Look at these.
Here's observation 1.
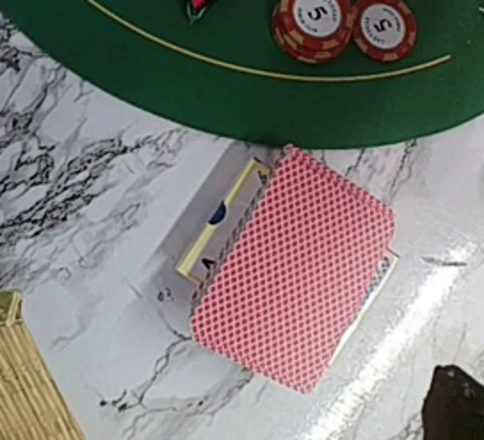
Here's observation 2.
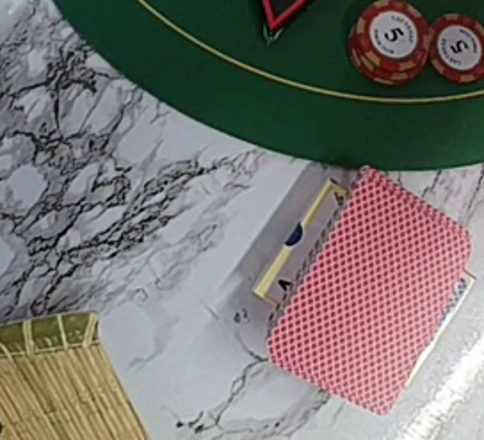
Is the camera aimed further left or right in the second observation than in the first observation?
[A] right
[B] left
[B]
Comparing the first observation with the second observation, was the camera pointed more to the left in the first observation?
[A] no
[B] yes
[A]
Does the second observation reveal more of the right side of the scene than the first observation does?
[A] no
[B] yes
[A]
